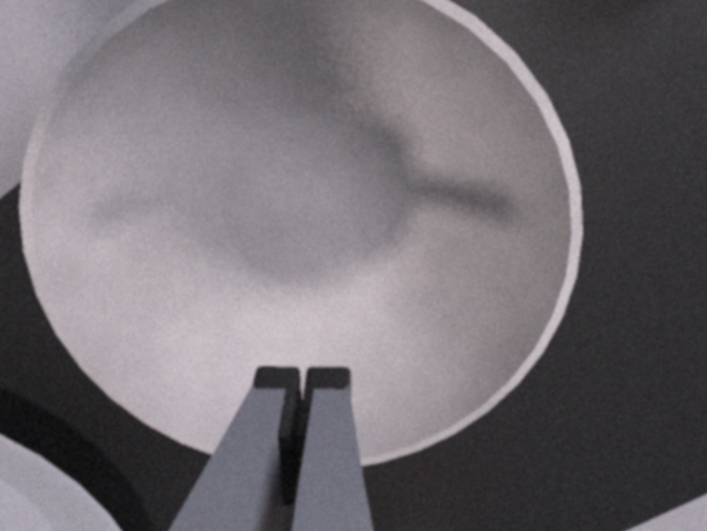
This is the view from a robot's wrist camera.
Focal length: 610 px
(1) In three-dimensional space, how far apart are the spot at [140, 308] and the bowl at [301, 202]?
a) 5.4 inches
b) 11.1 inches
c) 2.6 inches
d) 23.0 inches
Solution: c)
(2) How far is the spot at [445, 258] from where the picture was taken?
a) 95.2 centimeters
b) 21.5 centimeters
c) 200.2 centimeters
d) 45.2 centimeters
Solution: b)
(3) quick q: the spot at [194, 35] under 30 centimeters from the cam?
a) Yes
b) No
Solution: a)
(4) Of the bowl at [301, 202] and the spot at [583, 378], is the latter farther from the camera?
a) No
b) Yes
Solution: b)
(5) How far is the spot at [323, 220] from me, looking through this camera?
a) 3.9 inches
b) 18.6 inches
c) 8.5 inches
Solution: c)
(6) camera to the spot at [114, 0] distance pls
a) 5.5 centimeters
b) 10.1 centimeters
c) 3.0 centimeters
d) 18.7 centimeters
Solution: d)
